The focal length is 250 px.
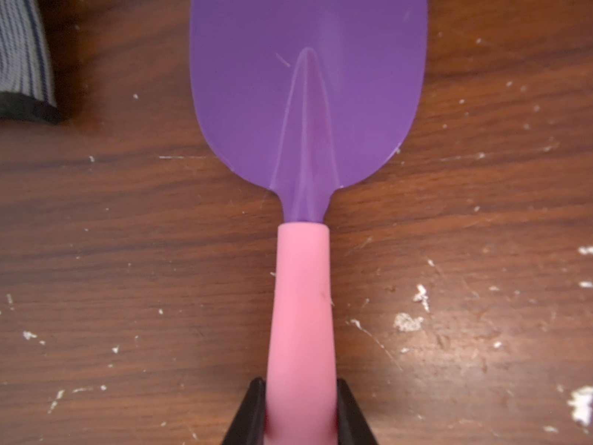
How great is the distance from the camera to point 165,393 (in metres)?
0.107

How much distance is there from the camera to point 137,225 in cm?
10.1

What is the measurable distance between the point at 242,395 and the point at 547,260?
124 millimetres

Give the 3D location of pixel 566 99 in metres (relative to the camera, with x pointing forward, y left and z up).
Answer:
(0.081, -0.084, 0.036)

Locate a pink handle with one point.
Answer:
[301,308]

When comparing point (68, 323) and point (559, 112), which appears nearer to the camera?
point (559, 112)

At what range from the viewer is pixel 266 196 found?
0.309 feet

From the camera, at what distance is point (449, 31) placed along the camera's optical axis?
0.083 metres

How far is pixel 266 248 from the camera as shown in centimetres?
9.5

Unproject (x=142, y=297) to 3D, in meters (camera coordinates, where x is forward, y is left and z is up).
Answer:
(0.104, 0.065, -0.030)

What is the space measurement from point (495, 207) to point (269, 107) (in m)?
0.083

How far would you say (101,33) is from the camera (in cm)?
9.5

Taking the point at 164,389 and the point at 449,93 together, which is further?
the point at 164,389

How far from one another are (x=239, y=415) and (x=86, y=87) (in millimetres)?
122

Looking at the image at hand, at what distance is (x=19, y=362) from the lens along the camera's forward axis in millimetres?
115

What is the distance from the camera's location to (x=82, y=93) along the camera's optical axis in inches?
3.86

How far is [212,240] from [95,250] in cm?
5.2
